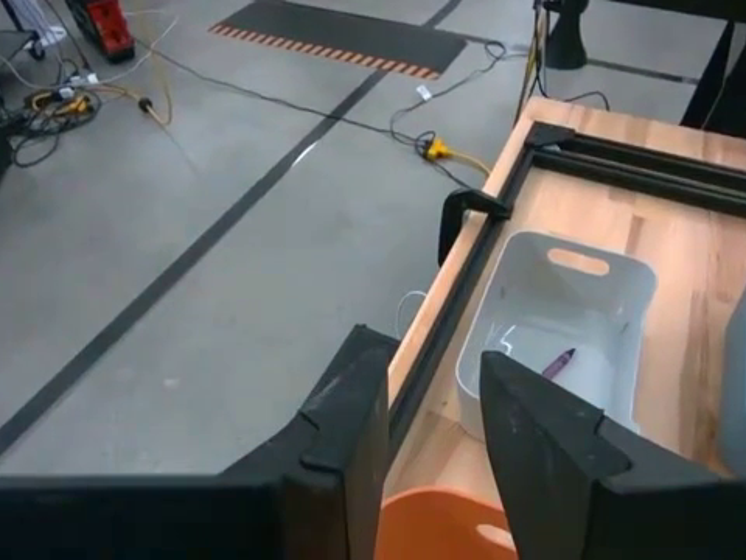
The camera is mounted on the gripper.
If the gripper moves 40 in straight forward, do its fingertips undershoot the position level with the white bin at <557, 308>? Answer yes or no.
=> no
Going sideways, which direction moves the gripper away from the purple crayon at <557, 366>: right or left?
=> left
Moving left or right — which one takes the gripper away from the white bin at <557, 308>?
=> left
